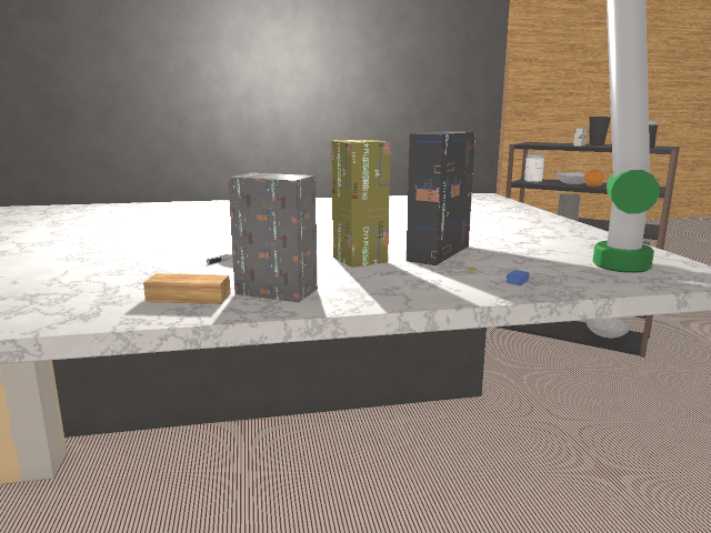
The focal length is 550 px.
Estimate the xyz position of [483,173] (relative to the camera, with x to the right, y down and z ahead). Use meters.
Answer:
(0.405, -0.292, 1.748)

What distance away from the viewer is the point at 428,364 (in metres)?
1.894

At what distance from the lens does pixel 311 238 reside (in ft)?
2.556

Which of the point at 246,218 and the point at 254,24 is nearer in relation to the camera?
the point at 246,218

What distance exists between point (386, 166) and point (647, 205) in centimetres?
41.7

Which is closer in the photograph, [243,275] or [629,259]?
[243,275]

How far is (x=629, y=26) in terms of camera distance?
2.717 ft

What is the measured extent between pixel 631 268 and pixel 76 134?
138.9cm

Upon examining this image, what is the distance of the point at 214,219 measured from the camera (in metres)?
1.338

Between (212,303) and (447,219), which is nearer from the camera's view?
(212,303)

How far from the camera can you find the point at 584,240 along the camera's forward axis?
112.8cm

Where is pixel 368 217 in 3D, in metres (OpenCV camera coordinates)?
(0.021, -0.082, 0.921)

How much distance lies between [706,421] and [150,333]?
185.4cm

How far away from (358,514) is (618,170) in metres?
1.015

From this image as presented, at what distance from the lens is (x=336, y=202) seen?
953 millimetres

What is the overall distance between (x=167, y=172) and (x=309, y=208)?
0.949 m

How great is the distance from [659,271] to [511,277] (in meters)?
0.276

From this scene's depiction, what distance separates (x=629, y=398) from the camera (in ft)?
6.429

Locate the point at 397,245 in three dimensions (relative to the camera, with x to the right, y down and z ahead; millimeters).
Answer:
(81, -40, 1079)

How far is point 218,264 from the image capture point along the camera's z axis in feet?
3.104

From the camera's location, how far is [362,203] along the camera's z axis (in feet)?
2.987

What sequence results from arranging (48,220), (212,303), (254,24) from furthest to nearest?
(254,24)
(48,220)
(212,303)

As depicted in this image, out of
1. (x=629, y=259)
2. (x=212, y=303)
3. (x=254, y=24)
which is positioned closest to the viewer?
(x=212, y=303)
